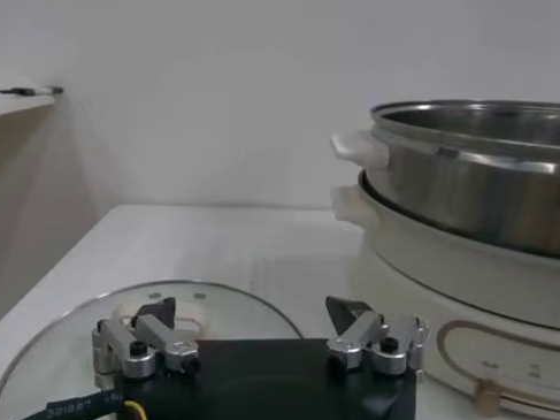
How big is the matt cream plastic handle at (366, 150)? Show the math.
Physical span ≈ 4.6 cm
Edges: (334, 150), (388, 150)
Span in pixels = 388 - 334 = 54 px
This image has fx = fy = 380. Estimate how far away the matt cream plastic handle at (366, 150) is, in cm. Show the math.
Distance from the camera = focal length * physical span / span in pixels = 380 * 4.6 / 54 = 32.4 cm
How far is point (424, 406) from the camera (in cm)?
31.2
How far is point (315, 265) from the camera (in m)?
0.529
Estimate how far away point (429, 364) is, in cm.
32.0
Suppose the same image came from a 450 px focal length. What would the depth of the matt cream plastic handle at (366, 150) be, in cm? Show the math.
Distance from the camera = focal length * physical span / span in pixels = 450 * 4.6 / 54 = 38.3 cm
